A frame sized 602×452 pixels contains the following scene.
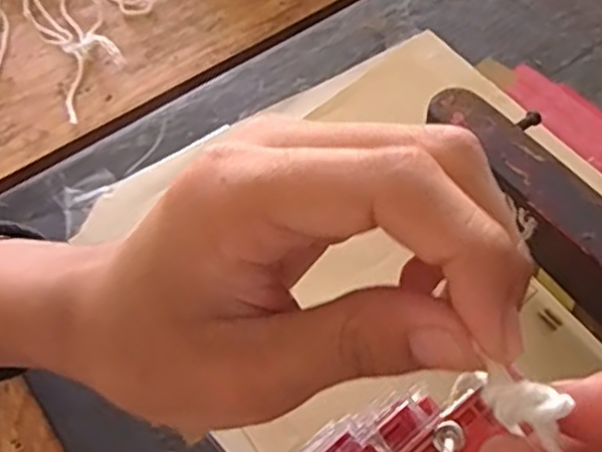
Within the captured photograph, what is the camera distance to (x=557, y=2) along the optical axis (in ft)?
1.361

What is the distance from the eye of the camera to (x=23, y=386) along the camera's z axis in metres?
0.322

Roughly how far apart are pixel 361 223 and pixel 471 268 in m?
0.024

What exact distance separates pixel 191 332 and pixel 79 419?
0.551 ft

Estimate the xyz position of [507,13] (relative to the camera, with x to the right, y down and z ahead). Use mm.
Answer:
(121, -124, 414)

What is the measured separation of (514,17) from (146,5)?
8.60 inches

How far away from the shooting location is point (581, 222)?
0.257 m

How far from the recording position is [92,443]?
1.001 ft

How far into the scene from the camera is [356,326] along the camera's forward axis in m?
0.153

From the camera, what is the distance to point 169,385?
17.6cm

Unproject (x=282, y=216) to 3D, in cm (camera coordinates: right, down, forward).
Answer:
(-0.3, -0.2, 14.8)

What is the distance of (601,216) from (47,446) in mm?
236

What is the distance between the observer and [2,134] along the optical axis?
400 mm

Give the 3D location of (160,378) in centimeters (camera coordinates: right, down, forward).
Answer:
(-3.3, 3.6, 17.8)

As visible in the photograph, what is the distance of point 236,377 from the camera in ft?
0.543

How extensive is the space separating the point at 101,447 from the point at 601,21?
34.1 cm

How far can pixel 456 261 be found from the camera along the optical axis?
0.135m
